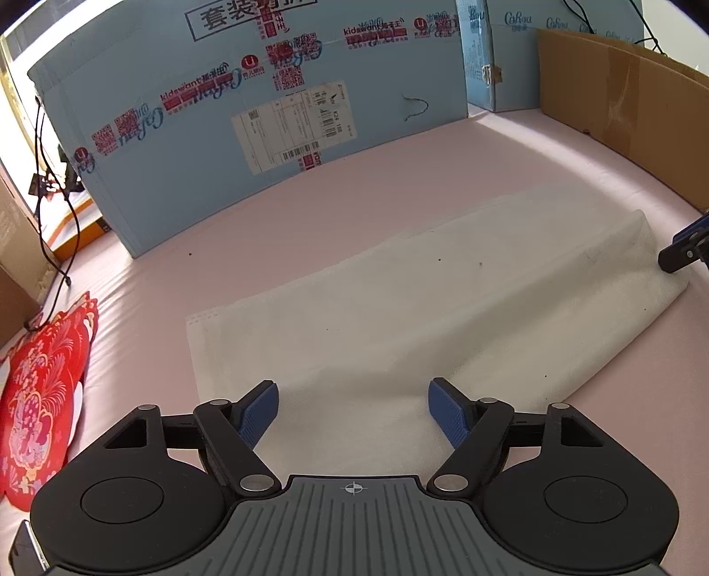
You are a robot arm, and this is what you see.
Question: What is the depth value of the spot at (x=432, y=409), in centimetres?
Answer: The spot at (x=432, y=409) sits about 13.7 centimetres away.

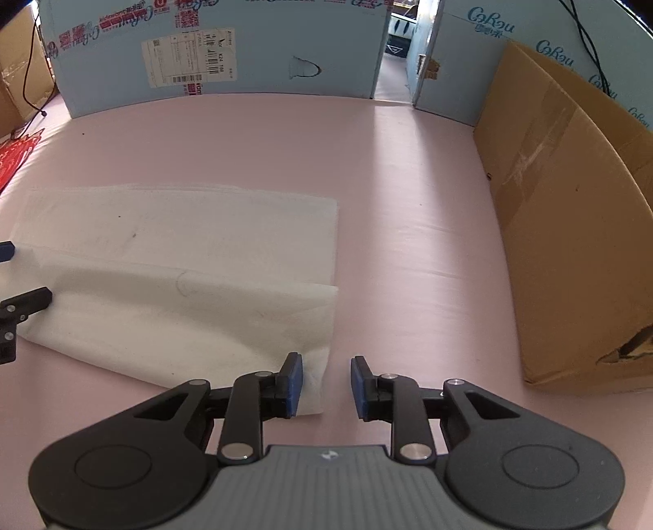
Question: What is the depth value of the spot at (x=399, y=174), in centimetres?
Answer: The spot at (x=399, y=174) sits about 25.4 centimetres away.

